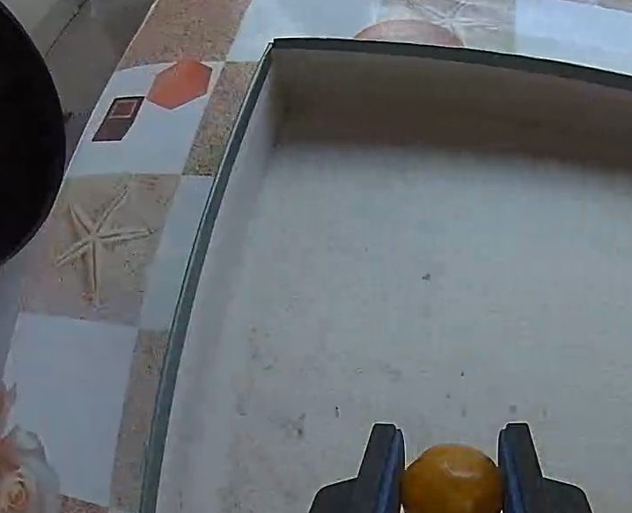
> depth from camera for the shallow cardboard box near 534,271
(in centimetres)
17.3 centimetres.
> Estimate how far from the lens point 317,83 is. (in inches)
8.2 inches.
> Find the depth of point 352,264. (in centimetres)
18.5 centimetres.
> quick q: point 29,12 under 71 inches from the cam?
Yes.
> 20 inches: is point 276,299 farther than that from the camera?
No.
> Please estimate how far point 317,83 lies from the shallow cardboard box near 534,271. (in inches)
4.3 inches.
